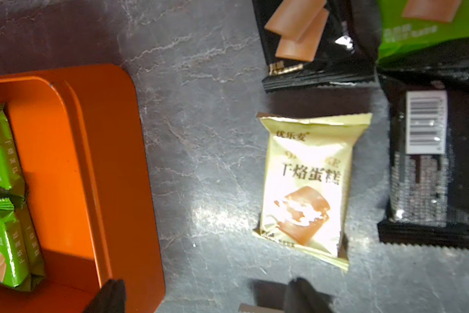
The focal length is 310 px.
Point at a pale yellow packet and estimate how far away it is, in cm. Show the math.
Location: (309, 144)
Edges: (294, 247), (314, 118)
Apparent size = sqrt((314 - 294)^2 + (247 - 118)^2) = 131 px
Actual size: about 6.9 cm
Depth = focal length * actual size / apparent size = 310 * 6.9 / 131 = 16.3 cm
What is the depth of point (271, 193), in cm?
17.5
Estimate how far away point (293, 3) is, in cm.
14.9
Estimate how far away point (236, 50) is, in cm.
18.1
